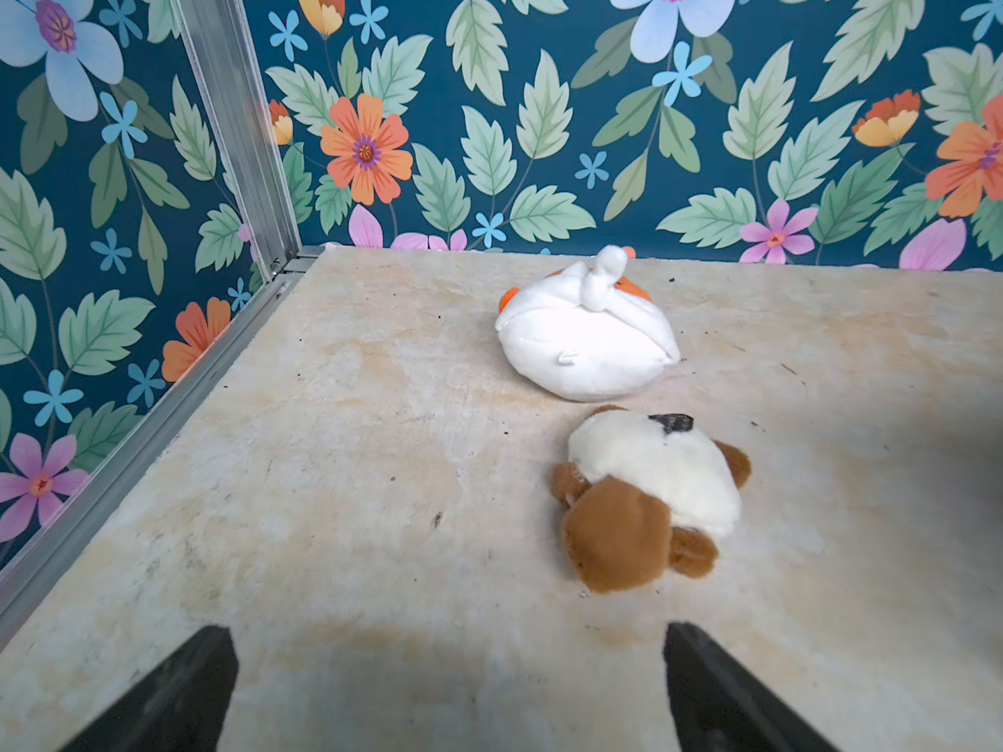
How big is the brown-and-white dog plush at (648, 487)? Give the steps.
Actual size ≈ 7.5 cm
Edge pixels: (636, 587), (658, 415)
Size in pixels = √((658 - 636)² + (587 - 415)²) = 173 px
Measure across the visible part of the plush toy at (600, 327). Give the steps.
Actual size ≈ 8.0 cm
Edge pixels: (513, 367), (653, 304)
Size in pixels = √((653 - 513)² + (367 - 304)²) = 154 px
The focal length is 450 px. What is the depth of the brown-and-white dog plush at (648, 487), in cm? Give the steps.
Depth = focal length · actual size / size in pixels = 450 · 7.5 / 173 = 19.5 cm
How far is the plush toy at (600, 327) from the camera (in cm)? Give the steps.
Depth = focal length · actual size / size in pixels = 450 · 8.0 / 154 = 23.4 cm
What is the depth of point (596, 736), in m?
0.16
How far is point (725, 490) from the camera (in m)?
0.19
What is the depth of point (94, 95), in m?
0.31
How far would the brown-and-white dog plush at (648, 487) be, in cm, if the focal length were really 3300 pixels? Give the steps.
Depth = focal length · actual size / size in pixels = 3300 · 7.5 / 173 = 143.1 cm
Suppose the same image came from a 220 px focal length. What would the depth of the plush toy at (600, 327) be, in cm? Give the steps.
Depth = focal length · actual size / size in pixels = 220 · 8.0 / 154 = 11.4 cm
